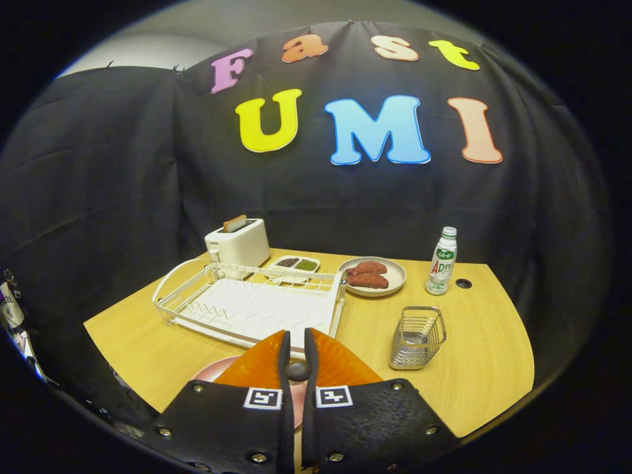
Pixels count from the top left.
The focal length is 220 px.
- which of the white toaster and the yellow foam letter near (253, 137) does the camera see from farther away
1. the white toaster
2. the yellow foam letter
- 2
